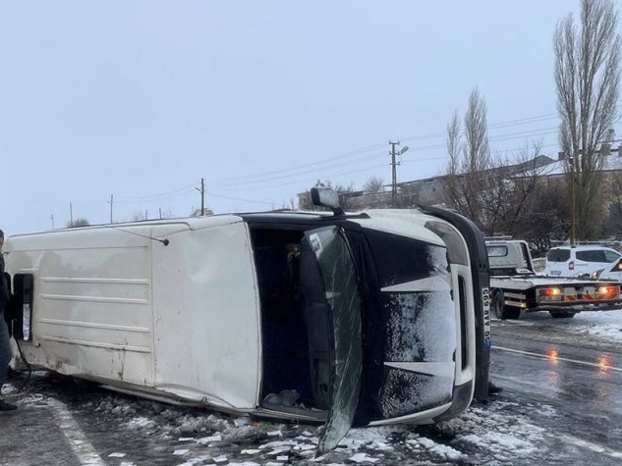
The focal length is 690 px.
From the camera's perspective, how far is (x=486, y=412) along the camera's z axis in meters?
6.14

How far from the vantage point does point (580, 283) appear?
14.0 meters

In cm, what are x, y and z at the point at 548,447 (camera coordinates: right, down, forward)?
(178, 161, 509)

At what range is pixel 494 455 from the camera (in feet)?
16.0

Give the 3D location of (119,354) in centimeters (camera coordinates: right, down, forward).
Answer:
(-171, 109, 619)

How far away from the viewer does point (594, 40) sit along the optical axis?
1253 inches

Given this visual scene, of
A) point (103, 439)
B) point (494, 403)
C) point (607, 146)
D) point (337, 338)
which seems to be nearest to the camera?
point (337, 338)

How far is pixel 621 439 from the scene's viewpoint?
539cm

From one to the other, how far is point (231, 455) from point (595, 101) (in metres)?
31.0

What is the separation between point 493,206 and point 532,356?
26.7 meters

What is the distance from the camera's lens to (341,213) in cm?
527

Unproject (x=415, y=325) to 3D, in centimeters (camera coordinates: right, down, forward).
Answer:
(76, 67, 496)

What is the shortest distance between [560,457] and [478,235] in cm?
192

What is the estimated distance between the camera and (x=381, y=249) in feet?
16.5

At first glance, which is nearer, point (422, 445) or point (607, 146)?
point (422, 445)

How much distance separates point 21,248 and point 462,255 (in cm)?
507

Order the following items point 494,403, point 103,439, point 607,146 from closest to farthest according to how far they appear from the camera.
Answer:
point 103,439 < point 494,403 < point 607,146

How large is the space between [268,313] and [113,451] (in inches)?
70.0

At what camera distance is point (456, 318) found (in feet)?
16.6

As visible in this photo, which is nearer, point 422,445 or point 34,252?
point 422,445

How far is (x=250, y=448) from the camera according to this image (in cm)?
513

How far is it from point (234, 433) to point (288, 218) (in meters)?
1.77

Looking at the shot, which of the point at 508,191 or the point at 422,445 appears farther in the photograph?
the point at 508,191
